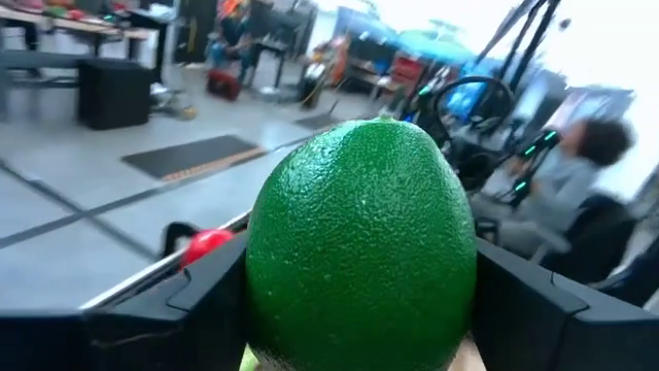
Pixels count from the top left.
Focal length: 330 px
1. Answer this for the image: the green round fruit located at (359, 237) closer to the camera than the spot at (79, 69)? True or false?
True
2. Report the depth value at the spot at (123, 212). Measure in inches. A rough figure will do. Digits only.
82
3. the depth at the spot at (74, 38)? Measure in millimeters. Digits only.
3203
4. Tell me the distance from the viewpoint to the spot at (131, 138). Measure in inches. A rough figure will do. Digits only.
120
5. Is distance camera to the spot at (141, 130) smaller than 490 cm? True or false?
True
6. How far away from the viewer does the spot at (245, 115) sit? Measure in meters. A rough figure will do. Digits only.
4.73
